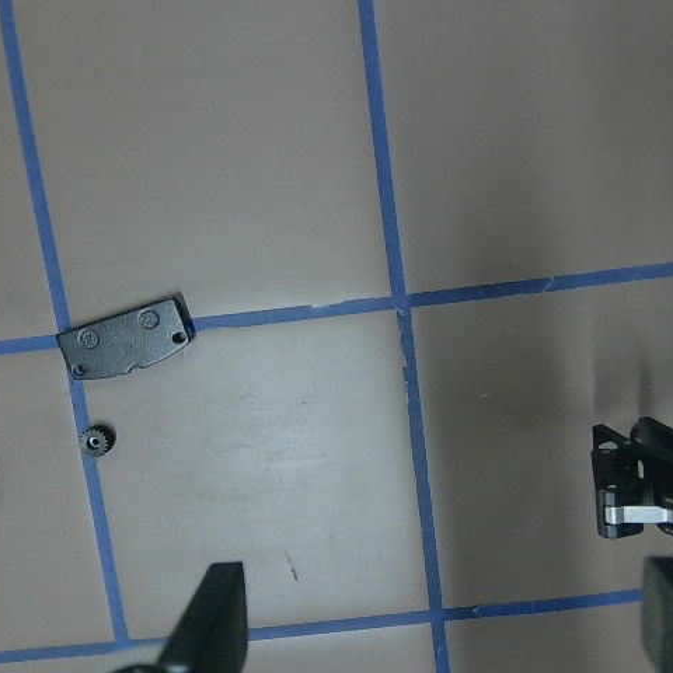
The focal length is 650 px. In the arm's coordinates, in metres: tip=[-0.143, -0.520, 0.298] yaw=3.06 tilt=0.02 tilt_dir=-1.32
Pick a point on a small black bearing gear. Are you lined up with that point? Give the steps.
Small black bearing gear: at (98, 440)
Spot straight below the gripper: (412, 377)
Offset right in the image ≈ -0.226 m
Offset up in the image ≈ -0.041 m
Image right, in the arm's axes = (cos(yaw), sin(yaw)) = (cos(3.06), sin(3.06)) = (-0.997, 0.082)
Image up, in the arm's axes = (-sin(yaw), cos(yaw)) = (-0.082, -0.997)
Move = offset right × image right + offset up × image up = -0.226 × (-0.997, 0.082) + (-0.041) × (-0.082, -0.997) = (0.229, 0.022) m
Goal = tip + move = (-0.143, -0.520) + (0.229, 0.022) = (0.086, -0.498) m
Distance to move = √(0.229² + 0.022²) = 0.230 m
Lined up (within 0.02 m)? 0.230 ≥ 0.02, so no
